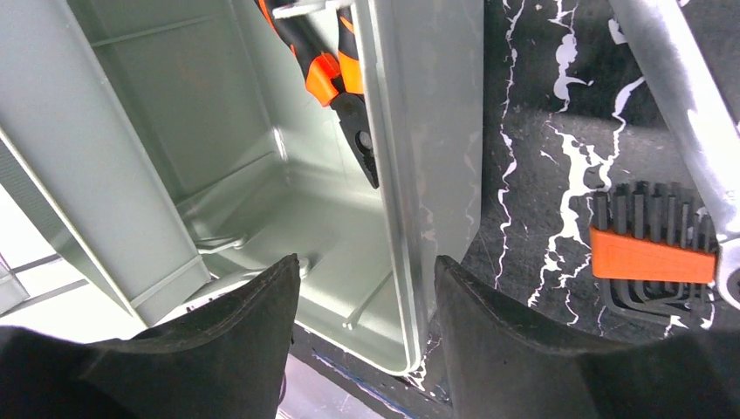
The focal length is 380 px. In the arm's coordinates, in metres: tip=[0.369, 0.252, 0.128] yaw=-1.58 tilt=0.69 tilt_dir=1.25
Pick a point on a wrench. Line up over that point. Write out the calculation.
Wrench: pixel (656, 30)
Going straight down, the gripper lands at: (484, 151)
Offset right in the picture ≈ 0.058 m
Offset up in the picture ≈ 0.074 m
Picture right, in the arm's axes = (cos(yaw), sin(yaw)) = (cos(-1.58), sin(-1.58)) = (-0.009, -1.000)
Picture up, in the arm's axes = (-sin(yaw), cos(yaw)) = (1.000, -0.009)
Move = offset right × picture right + offset up × picture up = 0.058 × (-0.009, -1.000) + 0.074 × (1.000, -0.009) = (0.073, -0.059) m
New position = tip + move = (0.369, 0.252) + (0.073, -0.059) = (0.442, 0.193) m
Length of the move = √(0.073² + (-0.059)²) = 0.094 m
Lined up already (within 0.02 m)? 0.094 ≥ 0.02, so no
